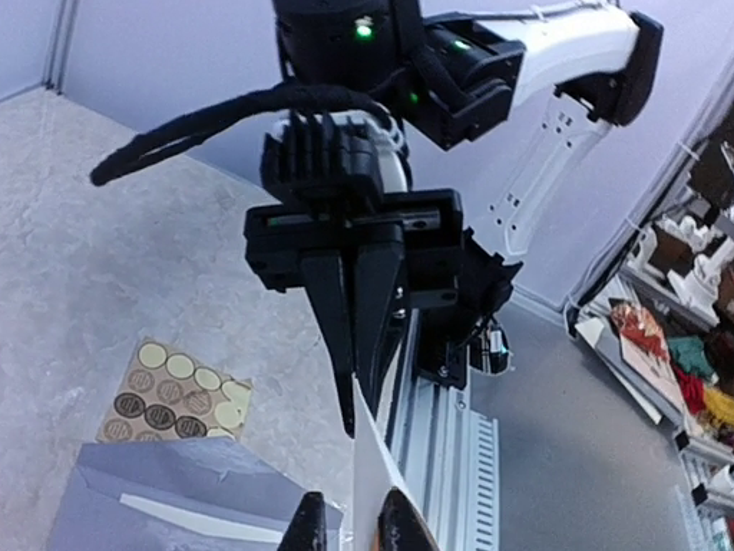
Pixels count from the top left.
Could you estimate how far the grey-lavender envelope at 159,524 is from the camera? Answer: 325mm.
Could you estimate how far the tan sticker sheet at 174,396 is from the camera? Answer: 417mm.
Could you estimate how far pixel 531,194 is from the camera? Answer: 518mm.
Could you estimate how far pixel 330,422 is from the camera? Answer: 477mm.
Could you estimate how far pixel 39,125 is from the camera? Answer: 622mm.
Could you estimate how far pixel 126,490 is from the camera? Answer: 333mm.
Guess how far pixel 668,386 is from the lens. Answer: 783mm.
